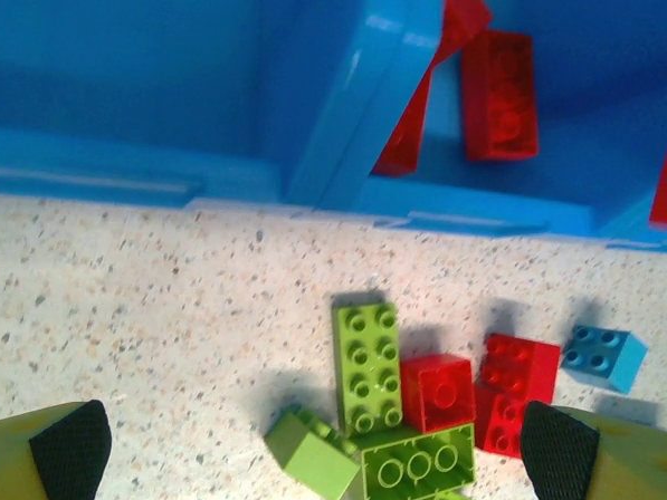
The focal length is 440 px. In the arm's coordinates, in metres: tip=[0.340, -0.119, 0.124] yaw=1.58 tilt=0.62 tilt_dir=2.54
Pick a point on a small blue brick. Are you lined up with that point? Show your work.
Small blue brick: pixel (606, 357)
Where the gripper would land if lowered straight down: (222, 347)
Gap right in the picture ≈ 0.216 m
Gap up in the picture ≈ -0.014 m
Picture right, in the arm's axes = (cos(yaw), sin(yaw)) = (cos(1.58), sin(1.58)) = (-0.009, 1.000)
Picture up, in the arm's axes = (-sin(yaw), cos(yaw)) = (-1.000, -0.009)
Move = gap right · picture right + gap up · picture up = 0.216 · (-0.009, 1.000) + (-0.014) · (-1.000, -0.009) = (0.012, 0.216) m
Goal = tip + move = (0.340, -0.119) + (0.012, 0.216) = (0.352, 0.097) m
Length of the move = √(0.012² + 0.216²) = 0.216 m
Lined up (within 0.02 m)? 0.216 ≥ 0.02, so no
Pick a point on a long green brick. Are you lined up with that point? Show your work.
Long green brick: pixel (365, 368)
Where the gripper would land if lowered straight down: (222, 347)
Gap right in the picture ≈ 0.069 m
Gap up in the picture ≈ -0.013 m
Picture right, in the arm's axes = (cos(yaw), sin(yaw)) = (cos(1.58), sin(1.58)) = (-0.009, 1.000)
Picture up, in the arm's axes = (-sin(yaw), cos(yaw)) = (-1.000, -0.009)
Move = gap right · picture right + gap up · picture up = 0.069 · (-0.009, 1.000) + (-0.013) · (-1.000, -0.009) = (0.012, 0.069) m
Goal = tip + move = (0.340, -0.119) + (0.012, 0.069) = (0.352, -0.050) m
Length of the move = √(0.012² + 0.069²) = 0.070 m
Lined up (within 0.02 m)? 0.070 ≥ 0.02, so no
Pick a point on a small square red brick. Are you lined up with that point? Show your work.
Small square red brick: pixel (438, 391)
Where the gripper would land if lowered straight down: (222, 347)
Gap right in the picture ≈ 0.103 m
Gap up in the picture ≈ -0.024 m
Picture right, in the arm's axes = (cos(yaw), sin(yaw)) = (cos(1.58), sin(1.58)) = (-0.009, 1.000)
Picture up, in the arm's axes = (-sin(yaw), cos(yaw)) = (-1.000, -0.009)
Move = gap right · picture right + gap up · picture up = 0.103 · (-0.009, 1.000) + (-0.024) · (-1.000, -0.009) = (0.023, 0.103) m
Goal = tip + move = (0.340, -0.119) + (0.023, 0.103) = (0.363, -0.016) m
Length of the move = √(0.023² + 0.103²) = 0.106 m
Lined up (within 0.02 m)? 0.106 ≥ 0.02, so no
